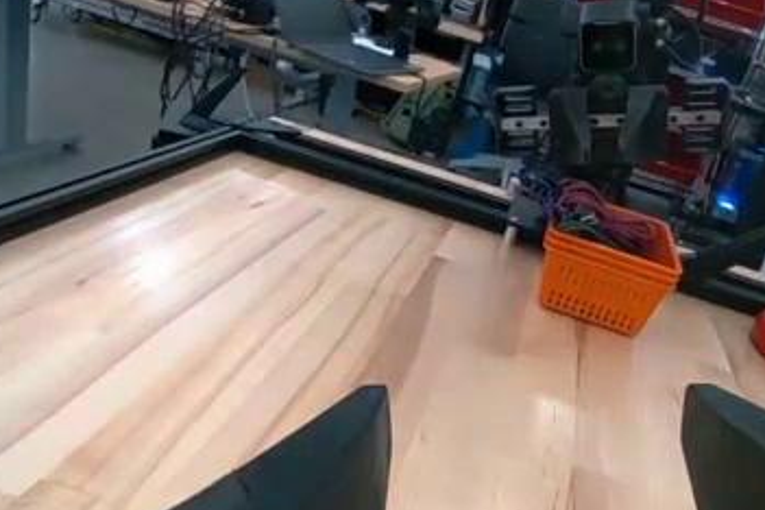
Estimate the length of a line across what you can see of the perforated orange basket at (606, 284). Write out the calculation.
Physical size ~ 11.3 cm
Edge pixels: (540, 284), (679, 275)
Apparent size = sqrt((679 - 540)**2 + (284 - 275)**2) = 139 px
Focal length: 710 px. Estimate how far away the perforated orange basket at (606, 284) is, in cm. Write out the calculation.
Distance from the camera = focal length * physical size / apparent size = 710 * 11.3 / 139 = 57.7 cm
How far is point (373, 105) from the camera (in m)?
2.196
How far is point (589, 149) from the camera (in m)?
0.518
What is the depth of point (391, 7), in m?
2.416
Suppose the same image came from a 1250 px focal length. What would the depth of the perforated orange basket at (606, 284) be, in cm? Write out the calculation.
Distance from the camera = focal length * physical size / apparent size = 1250 * 11.3 / 139 = 101.6 cm
